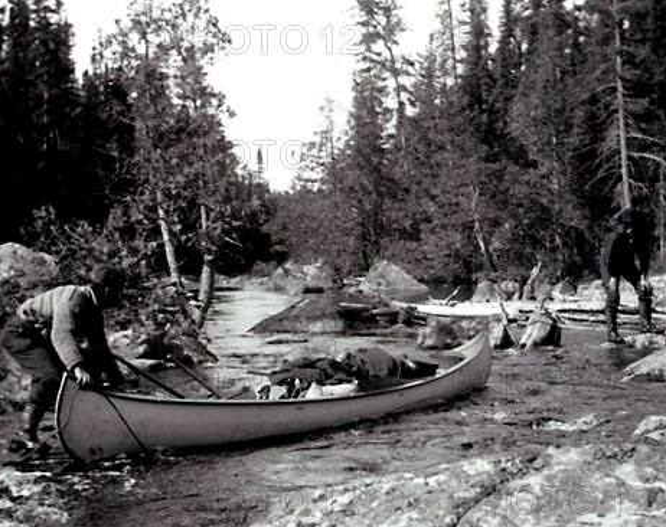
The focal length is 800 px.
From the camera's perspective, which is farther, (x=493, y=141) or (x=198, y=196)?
(x=493, y=141)

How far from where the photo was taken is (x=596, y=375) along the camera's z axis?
37.9 ft

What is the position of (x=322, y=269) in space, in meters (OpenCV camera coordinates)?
(-0.56, 0.33, 41.27)

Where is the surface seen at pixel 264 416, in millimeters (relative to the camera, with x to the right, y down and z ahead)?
(-702, 1569, 8190)

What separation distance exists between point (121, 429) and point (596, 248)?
2778 centimetres

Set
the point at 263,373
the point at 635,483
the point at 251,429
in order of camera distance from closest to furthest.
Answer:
the point at 635,483 → the point at 251,429 → the point at 263,373

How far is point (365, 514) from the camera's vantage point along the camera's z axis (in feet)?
11.7

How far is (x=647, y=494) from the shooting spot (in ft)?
11.2

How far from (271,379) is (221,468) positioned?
7.08 ft

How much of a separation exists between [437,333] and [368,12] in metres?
32.2

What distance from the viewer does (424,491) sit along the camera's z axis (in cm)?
365

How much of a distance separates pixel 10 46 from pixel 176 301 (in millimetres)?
35101

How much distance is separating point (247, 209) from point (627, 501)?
47.3 feet

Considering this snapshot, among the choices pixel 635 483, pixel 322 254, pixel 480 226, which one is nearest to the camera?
pixel 635 483

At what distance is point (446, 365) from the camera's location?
12.7m

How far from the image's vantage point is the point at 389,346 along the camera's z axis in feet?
52.1

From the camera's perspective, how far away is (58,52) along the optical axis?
45.2 metres

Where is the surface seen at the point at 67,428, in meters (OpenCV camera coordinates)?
(-2.43, 1.51, 7.25)

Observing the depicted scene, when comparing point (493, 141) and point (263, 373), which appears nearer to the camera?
point (263, 373)

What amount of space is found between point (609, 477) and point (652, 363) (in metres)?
8.11

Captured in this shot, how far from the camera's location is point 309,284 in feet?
128

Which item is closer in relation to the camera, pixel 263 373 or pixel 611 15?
pixel 263 373

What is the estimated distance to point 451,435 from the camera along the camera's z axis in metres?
8.54
